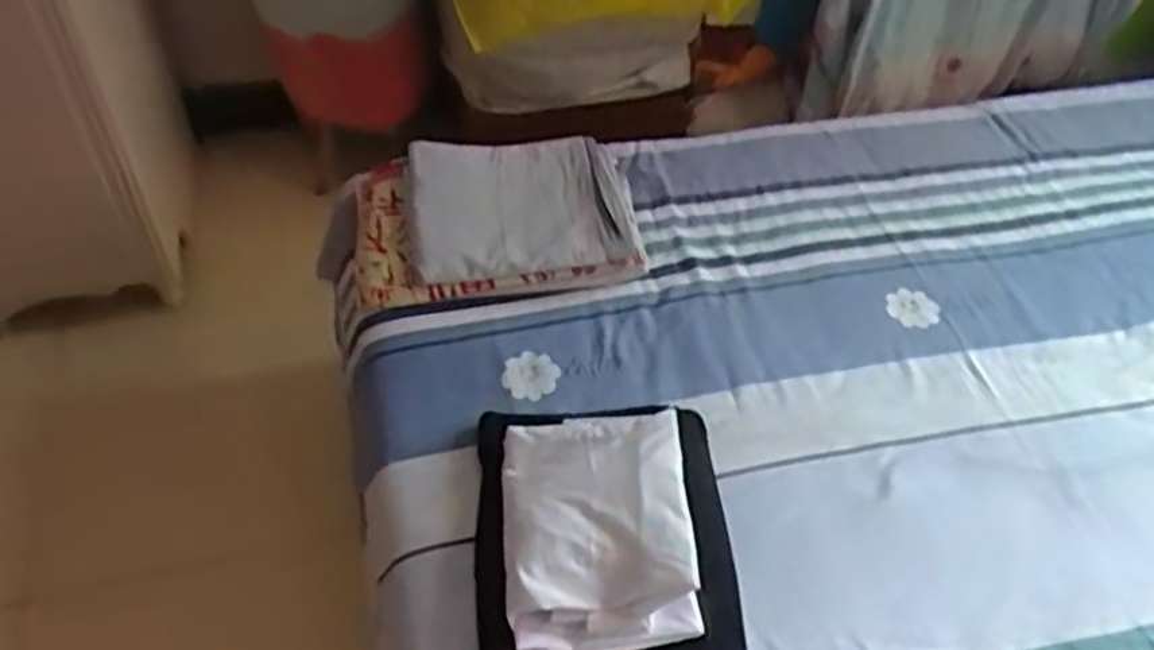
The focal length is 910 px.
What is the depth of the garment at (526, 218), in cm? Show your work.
Edges: (407, 215), (630, 202)
Actual span ~ 31.6 cm
Apparent span = sqrt((630 - 407)**2 + (215 - 202)**2) = 223 px
Depth = focal length * actual span / apparent span = 910 * 31.6 / 223 = 129.0 cm
